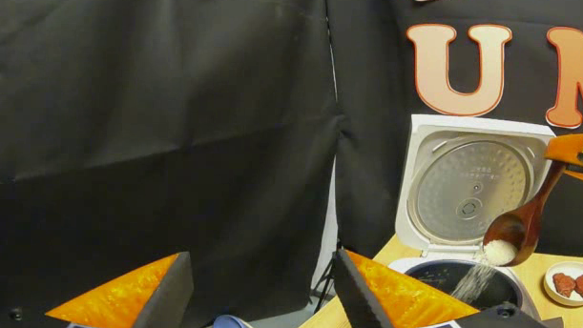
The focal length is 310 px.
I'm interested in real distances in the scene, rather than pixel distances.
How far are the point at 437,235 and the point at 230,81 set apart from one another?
56.7 cm

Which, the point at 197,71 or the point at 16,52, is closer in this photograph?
the point at 16,52

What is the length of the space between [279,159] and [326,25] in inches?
23.20

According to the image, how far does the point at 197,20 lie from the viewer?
0.570 metres

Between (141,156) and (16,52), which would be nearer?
(16,52)

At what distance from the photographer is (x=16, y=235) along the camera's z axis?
1.140 feet

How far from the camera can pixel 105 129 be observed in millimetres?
452

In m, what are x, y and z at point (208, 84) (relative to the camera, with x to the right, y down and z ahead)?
(-0.178, -0.193, 0.617)

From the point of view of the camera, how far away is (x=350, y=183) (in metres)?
1.137

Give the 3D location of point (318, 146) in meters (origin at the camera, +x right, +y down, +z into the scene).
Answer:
(0.090, -0.066, 1.020)

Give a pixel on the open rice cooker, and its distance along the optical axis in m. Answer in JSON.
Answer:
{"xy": [468, 235], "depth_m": 0.448}

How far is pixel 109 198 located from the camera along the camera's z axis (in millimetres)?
490

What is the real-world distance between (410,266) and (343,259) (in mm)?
380

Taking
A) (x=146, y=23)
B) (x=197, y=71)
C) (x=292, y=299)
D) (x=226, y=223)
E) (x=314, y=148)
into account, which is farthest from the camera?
(x=292, y=299)

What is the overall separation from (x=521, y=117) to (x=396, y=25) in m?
0.528

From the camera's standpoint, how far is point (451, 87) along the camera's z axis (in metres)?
0.810

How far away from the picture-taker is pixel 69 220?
1.415 feet

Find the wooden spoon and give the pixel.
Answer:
(520, 223)

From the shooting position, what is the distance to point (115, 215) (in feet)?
1.676
